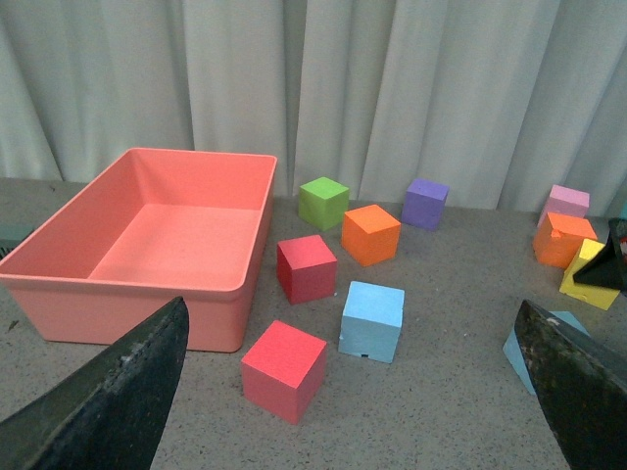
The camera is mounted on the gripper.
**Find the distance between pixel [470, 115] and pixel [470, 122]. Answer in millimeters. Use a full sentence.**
Pixel [470, 115] and pixel [470, 122] sit about 13 millimeters from each other.

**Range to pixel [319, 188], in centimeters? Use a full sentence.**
Seen from the camera, pixel [319, 188] lies at a depth of 65.5 centimeters.

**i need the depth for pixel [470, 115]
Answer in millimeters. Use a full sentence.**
Seen from the camera, pixel [470, 115] lies at a depth of 655 millimeters.

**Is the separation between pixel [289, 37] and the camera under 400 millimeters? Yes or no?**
no

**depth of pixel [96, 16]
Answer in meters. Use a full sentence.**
Pixel [96, 16] lies at roughly 0.621 meters from the camera.

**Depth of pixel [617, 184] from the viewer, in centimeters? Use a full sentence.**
The camera sees pixel [617, 184] at a depth of 70.8 centimeters.

